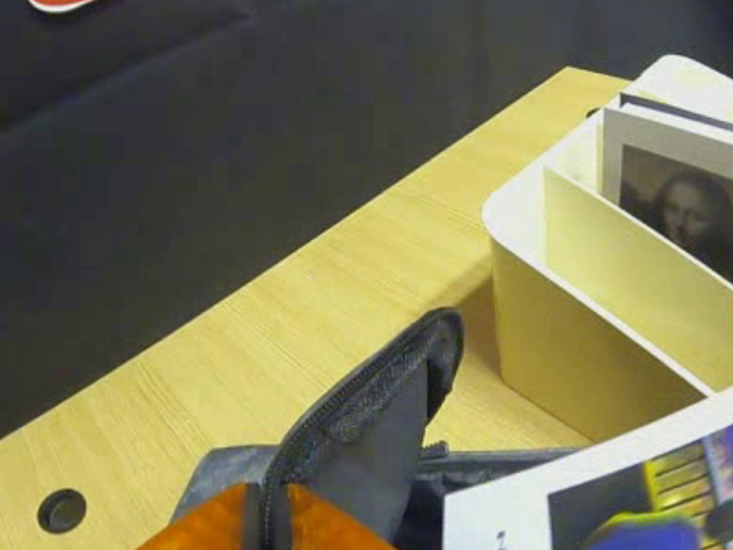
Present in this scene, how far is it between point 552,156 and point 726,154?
0.500 feet

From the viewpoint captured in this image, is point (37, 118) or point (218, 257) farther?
point (218, 257)

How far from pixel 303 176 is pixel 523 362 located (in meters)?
0.342

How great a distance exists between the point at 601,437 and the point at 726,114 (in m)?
0.379

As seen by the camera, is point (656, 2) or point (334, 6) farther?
point (656, 2)

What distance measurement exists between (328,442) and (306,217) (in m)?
0.558

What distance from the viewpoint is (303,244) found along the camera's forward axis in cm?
72.4

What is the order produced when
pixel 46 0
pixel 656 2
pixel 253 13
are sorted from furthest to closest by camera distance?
1. pixel 656 2
2. pixel 253 13
3. pixel 46 0

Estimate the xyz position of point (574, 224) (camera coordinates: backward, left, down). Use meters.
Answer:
(-0.466, -0.175, -0.045)

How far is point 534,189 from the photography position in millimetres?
454

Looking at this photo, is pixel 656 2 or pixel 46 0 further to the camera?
pixel 656 2

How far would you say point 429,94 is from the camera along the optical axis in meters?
0.746

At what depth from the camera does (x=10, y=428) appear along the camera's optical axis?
1.786ft

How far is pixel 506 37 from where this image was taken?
31.80 inches

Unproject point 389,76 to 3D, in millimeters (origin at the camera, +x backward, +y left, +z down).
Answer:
(-670, -35, -270)

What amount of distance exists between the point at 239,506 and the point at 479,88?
32.04 inches

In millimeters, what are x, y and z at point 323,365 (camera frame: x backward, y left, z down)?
(-592, 42, 106)

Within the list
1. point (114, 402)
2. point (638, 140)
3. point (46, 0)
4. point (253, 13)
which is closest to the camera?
point (46, 0)

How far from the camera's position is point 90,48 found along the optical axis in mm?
391

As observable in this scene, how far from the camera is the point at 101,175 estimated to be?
467mm

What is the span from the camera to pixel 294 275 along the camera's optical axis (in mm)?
701

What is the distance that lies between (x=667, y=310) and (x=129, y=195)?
0.484 metres

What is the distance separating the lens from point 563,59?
3.208 feet
